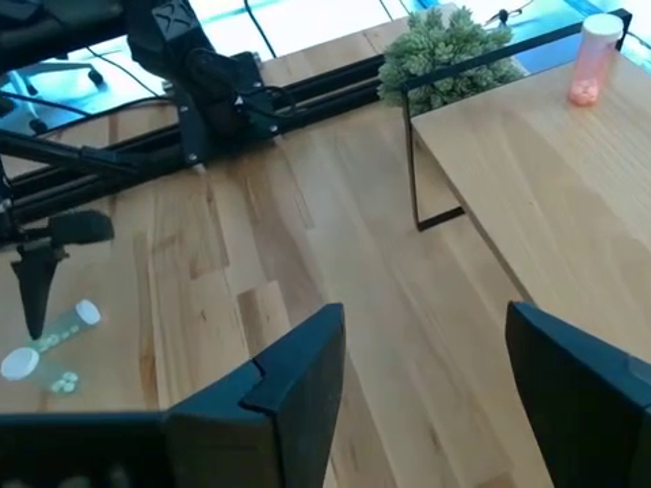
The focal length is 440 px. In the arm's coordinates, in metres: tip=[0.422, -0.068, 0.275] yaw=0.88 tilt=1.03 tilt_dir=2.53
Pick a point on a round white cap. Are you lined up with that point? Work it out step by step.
Round white cap: pixel (19, 365)
Spot straight below the gripper: below the picture
Gap right in the picture ≈ -0.348 m
Gap up in the picture ≈ 0.088 m
Picture right, in the arm's axes = (cos(yaw), sin(yaw)) = (cos(0.88), sin(0.88)) = (0.637, 0.771)
Picture up, in the arm's axes = (-sin(yaw), cos(yaw)) = (-0.771, 0.637)
Move = gap right × picture right + gap up × picture up = -0.348 × (0.637, 0.771) + 0.088 × (-0.771, 0.637) = (-0.290, -0.212) m
Target = tip + move = (0.422, -0.068) + (-0.290, -0.212) = (0.132, -0.280) m
Distance to move = √((-0.290)² + (-0.212)²) = 0.359 m
Lined up (within 0.02 m)? 0.359 ≥ 0.02, so no
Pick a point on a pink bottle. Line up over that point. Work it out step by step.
Pink bottle: pixel (604, 26)
Spot straight below the gripper: below the picture
Gap right in the picture ≈ 0.129 m
Gap up in the picture ≈ 0.252 m
Picture right, in the arm's axes = (cos(yaw), sin(yaw)) = (cos(0.88), sin(0.88)) = (0.637, 0.771)
Picture up, in the arm's axes = (-sin(yaw), cos(yaw)) = (-0.771, 0.637)
Move = gap right × picture right + gap up × picture up = 0.129 × (0.637, 0.771) + 0.252 × (-0.771, 0.637) = (-0.112, 0.260) m
Target = tip + move = (0.422, -0.068) + (-0.112, 0.260) = (0.310, 0.192) m
Distance to move = √((-0.112)² + 0.260²) = 0.283 m
Already lined up (within 0.02 m)? 0.283 ≥ 0.02, so no
